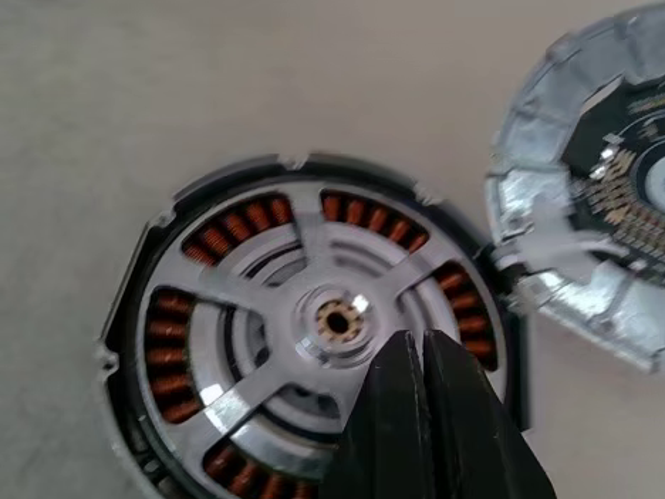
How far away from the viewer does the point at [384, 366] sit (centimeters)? 8.3 centimeters.
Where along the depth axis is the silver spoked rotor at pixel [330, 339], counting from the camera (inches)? 3.9 inches.
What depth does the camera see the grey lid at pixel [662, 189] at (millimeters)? 126 millimeters.
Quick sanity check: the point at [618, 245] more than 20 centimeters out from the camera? No.
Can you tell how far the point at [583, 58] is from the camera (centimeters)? 13.3 centimeters.
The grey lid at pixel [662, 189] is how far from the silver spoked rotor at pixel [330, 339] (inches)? 3.4 inches.
